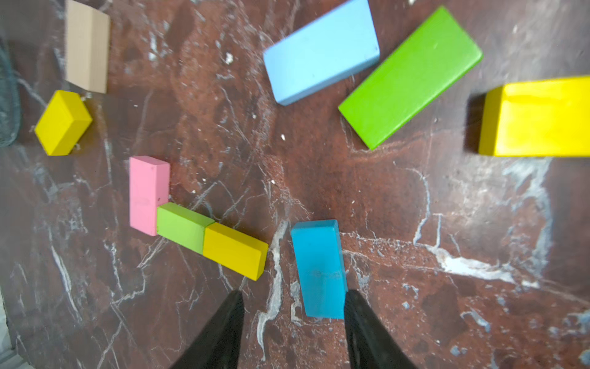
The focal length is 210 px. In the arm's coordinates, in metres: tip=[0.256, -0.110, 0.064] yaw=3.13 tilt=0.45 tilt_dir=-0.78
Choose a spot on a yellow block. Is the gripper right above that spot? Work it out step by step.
Yellow block: at (535, 122)
Spot straight below the gripper: (315, 256)
Gap right in the image: about 0.097 m
Gap up in the image: about 0.075 m
Image right, in the arm's axes = (cos(yaw), sin(yaw)) = (cos(3.13), sin(3.13)) = (-1.000, 0.012)
Image up, in the arm's axes = (-sin(yaw), cos(yaw)) = (-0.012, -1.000)
Move = gap right * image right + gap up * image up = 0.097 * (-1.000, 0.012) + 0.075 * (-0.012, -1.000) = (-0.098, -0.074) m
New position = tip + move = (0.256, -0.110) + (-0.098, -0.074) = (0.158, -0.184) m
Distance to move = sqrt((-0.098)^2 + (-0.074)^2) = 0.123 m
Lined up (within 0.02 m)? 0.123 >= 0.02, so no
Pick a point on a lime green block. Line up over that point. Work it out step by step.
Lime green block: at (439, 53)
Spot straight below the gripper: (315, 256)
Gap right in the image: about 0.058 m
Gap up in the image: about 0.106 m
Image right, in the arm's axes = (cos(yaw), sin(yaw)) = (cos(3.13), sin(3.13)) = (-1.000, 0.012)
Image up, in the arm's axes = (-sin(yaw), cos(yaw)) = (-0.012, -1.000)
Move = gap right * image right + gap up * image up = 0.058 * (-1.000, 0.012) + 0.106 * (-0.012, -1.000) = (-0.059, -0.105) m
New position = tip + move = (0.256, -0.110) + (-0.059, -0.105) = (0.197, -0.215) m
Distance to move = sqrt((-0.059)^2 + (-0.105)^2) = 0.120 m
Lined up before moving (within 0.02 m)? 0.120 >= 0.02, so no
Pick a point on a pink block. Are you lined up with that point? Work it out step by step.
Pink block: at (148, 169)
Spot straight below the gripper: (315, 256)
Gap right in the image: about -0.139 m
Gap up in the image: about 0.049 m
Image right, in the arm's axes = (cos(yaw), sin(yaw)) = (cos(3.13), sin(3.13)) = (-1.000, 0.012)
Image up, in the arm's axes = (-sin(yaw), cos(yaw)) = (-0.012, -1.000)
Move = gap right * image right + gap up * image up = -0.139 * (-1.000, 0.012) + 0.049 * (-0.012, -1.000) = (0.138, -0.051) m
New position = tip + move = (0.256, -0.110) + (0.138, -0.051) = (0.394, -0.161) m
Distance to move = sqrt(0.138^2 + (-0.051)^2) = 0.147 m
Lined up (within 0.02 m)? 0.147 >= 0.02, so no
